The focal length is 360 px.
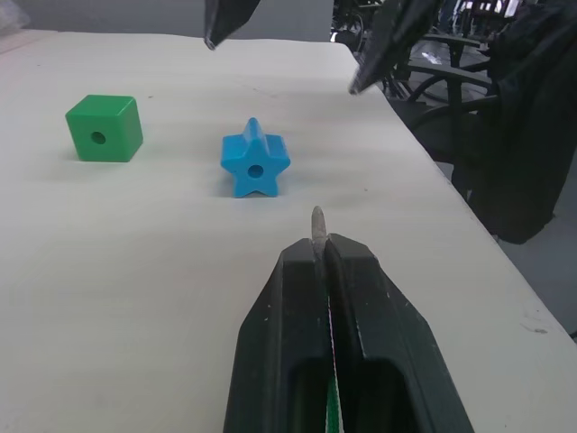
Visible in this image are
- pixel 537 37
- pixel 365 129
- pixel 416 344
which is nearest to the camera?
pixel 416 344

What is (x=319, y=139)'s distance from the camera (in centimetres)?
24.5

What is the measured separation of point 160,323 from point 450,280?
11.2 centimetres

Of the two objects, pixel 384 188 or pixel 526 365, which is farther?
pixel 384 188

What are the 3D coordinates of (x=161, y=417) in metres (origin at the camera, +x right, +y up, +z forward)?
(-0.034, -0.054, 0.094)

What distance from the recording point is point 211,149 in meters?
0.223

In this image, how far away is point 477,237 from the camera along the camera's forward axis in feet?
0.547

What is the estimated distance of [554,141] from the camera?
0.828 metres

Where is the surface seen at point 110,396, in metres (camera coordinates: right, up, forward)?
(-0.050, -0.051, 0.098)

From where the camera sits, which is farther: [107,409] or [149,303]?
[149,303]

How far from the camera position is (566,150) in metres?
0.844

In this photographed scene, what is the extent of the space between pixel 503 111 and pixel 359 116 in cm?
74.7

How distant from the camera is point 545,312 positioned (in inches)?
5.19

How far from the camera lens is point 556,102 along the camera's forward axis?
787mm

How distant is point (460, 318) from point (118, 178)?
17.6 centimetres

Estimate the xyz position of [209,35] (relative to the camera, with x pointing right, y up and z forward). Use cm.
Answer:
(-3.6, 8.2, 16.1)

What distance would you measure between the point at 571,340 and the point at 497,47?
1.029 m

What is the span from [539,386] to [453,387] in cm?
7.8

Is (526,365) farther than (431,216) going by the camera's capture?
No

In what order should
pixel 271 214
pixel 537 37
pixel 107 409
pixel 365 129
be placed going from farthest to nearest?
pixel 537 37
pixel 365 129
pixel 271 214
pixel 107 409

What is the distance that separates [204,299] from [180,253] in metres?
0.028

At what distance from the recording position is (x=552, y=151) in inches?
33.14

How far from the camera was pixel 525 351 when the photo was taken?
4.65 inches
